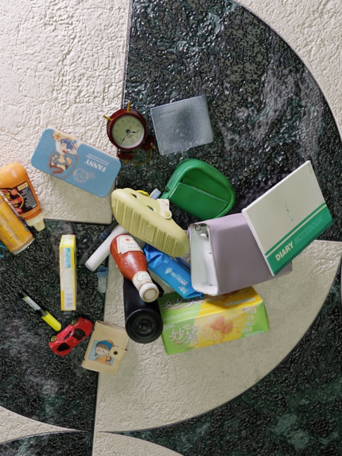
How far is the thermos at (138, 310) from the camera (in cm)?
114.0
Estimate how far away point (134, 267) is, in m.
1.09
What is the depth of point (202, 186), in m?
1.15
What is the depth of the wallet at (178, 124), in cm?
115.3
